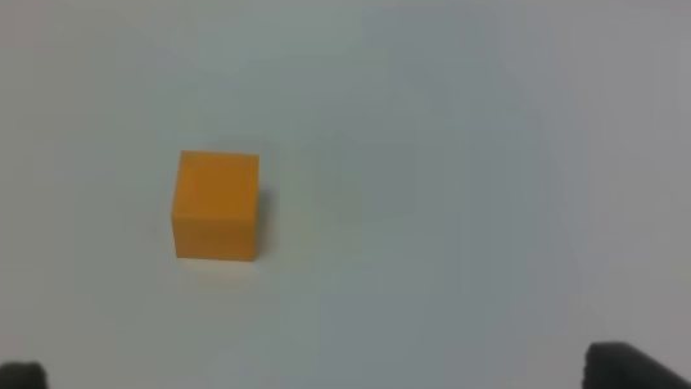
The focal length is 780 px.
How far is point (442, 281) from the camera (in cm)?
40.1
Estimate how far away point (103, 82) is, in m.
0.471
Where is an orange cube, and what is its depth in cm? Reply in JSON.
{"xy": [216, 204], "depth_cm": 37.8}
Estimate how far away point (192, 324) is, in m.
0.379
